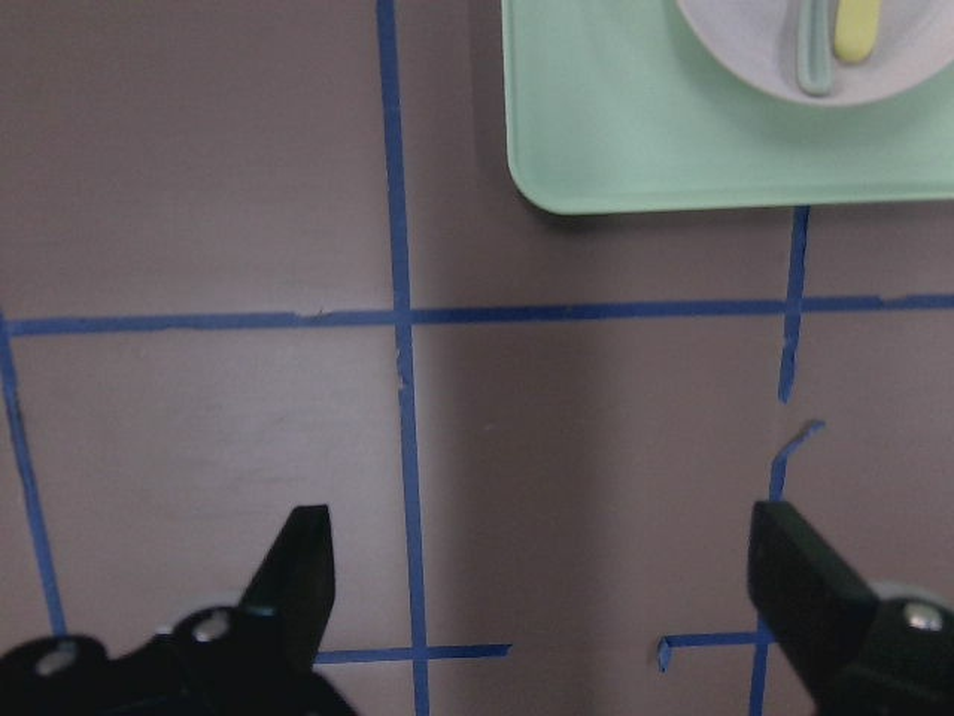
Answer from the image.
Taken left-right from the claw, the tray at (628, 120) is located 6 centimeters to the right.
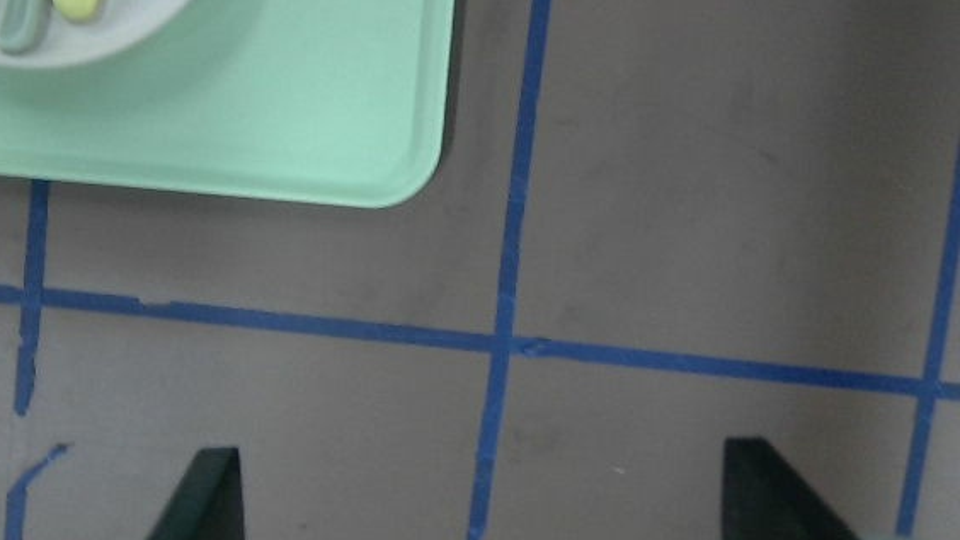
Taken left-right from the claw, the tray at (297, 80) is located 8 centimeters to the left.
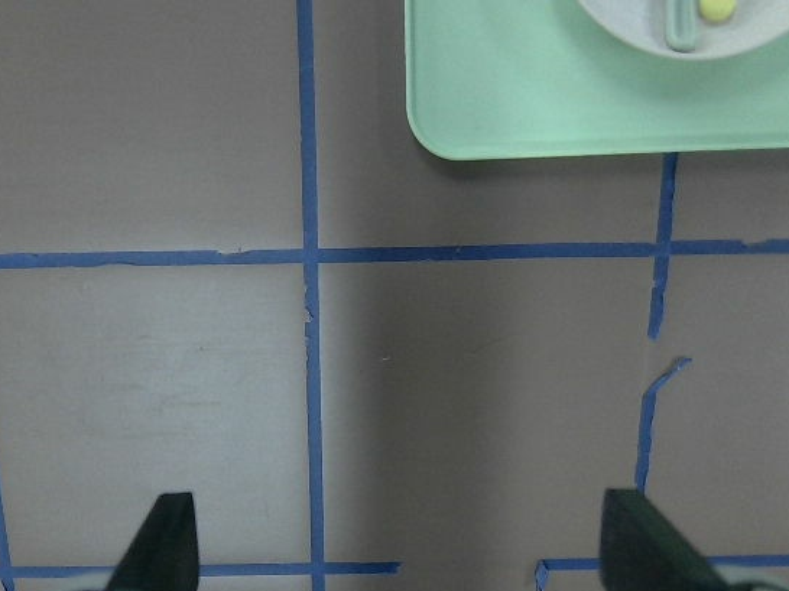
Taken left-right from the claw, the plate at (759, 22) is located 24 centimeters to the right.
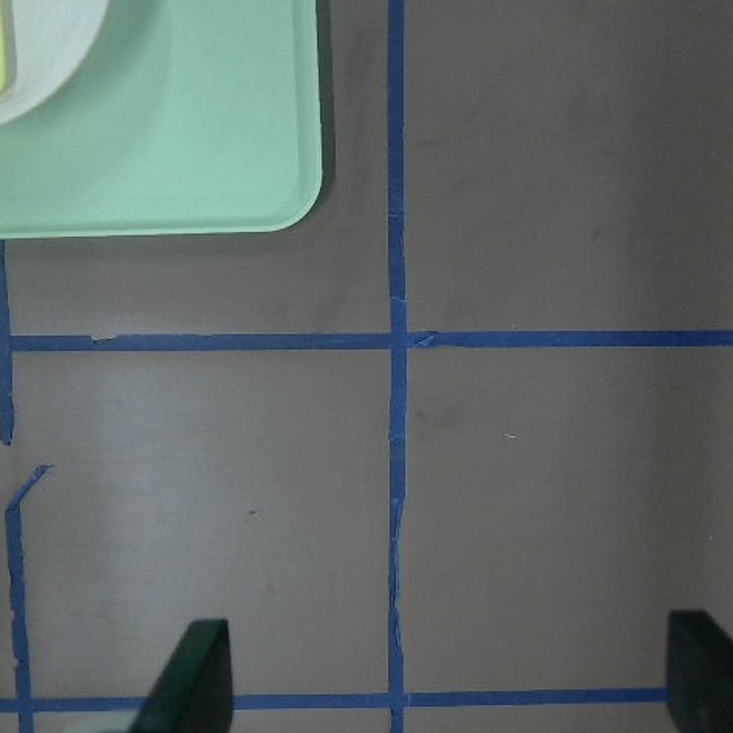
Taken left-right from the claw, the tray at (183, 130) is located 14 centimeters to the left.
